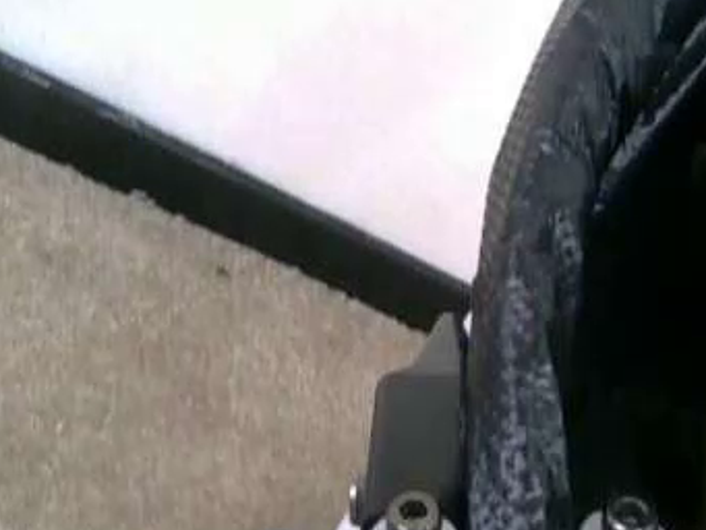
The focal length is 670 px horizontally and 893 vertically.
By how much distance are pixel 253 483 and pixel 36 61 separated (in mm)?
277

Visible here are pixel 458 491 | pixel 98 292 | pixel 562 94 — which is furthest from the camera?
pixel 98 292

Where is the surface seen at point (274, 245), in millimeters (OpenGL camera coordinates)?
(-64, 11, -574)

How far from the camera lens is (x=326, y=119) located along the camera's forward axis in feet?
1.70

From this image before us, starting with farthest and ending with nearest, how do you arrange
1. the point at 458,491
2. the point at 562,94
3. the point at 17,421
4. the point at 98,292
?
the point at 98,292
the point at 17,421
the point at 562,94
the point at 458,491

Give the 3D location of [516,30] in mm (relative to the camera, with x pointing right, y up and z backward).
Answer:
(115, 121, -469)

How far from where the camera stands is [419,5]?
1.536 feet

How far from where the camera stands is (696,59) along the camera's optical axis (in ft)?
0.47

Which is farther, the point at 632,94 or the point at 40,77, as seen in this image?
the point at 40,77

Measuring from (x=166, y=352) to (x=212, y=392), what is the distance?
0.04 m

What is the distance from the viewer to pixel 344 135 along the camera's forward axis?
20.69 inches

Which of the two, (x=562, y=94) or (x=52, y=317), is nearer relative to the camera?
(x=562, y=94)

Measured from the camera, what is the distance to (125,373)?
471 millimetres

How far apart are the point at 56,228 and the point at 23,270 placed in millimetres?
38

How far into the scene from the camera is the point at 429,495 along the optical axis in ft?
0.31

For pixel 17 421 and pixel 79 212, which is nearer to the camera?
pixel 17 421

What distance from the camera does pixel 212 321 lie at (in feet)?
1.71

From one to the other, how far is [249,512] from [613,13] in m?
0.37

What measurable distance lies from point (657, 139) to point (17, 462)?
0.39 m

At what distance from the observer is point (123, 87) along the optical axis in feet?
1.71

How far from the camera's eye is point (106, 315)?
1.607 feet

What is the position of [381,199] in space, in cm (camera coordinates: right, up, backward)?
(2.5, 3.8, -55.1)

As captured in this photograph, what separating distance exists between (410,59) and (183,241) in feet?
0.69
